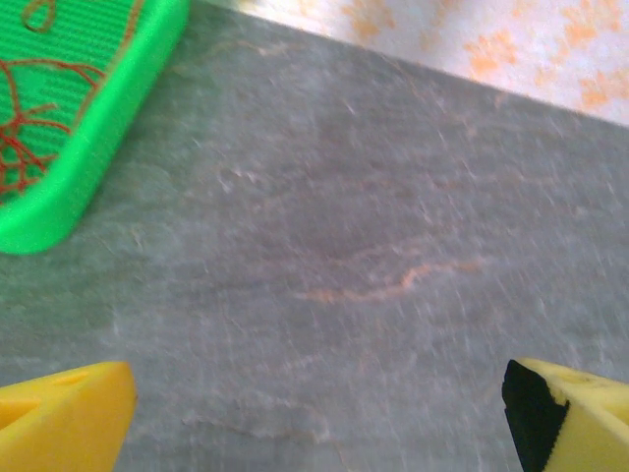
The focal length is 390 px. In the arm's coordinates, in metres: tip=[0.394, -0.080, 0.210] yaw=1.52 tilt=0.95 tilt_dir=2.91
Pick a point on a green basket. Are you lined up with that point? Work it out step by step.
Green basket: pixel (40, 213)
Where the gripper would land if it went straight down: (252, 417)
Error right in the picture: about -0.127 m
Error up in the picture: about 0.096 m
Picture right, in the arm's axes = (cos(yaw), sin(yaw)) = (cos(1.52), sin(1.52)) = (0.051, 0.999)
Picture up, in the arm's axes = (-sin(yaw), cos(yaw)) = (-0.999, 0.051)
Move = error right * picture right + error up * picture up = -0.127 * (0.051, 0.999) + 0.096 * (-0.999, 0.051) = (-0.102, -0.122) m
Target = tip + move = (0.394, -0.080) + (-0.102, -0.122) = (0.292, -0.202) m
Distance to move = sqrt((-0.102)^2 + (-0.122)^2) = 0.159 m
Lined up (within 0.02 m)? 0.159 >= 0.02, so no
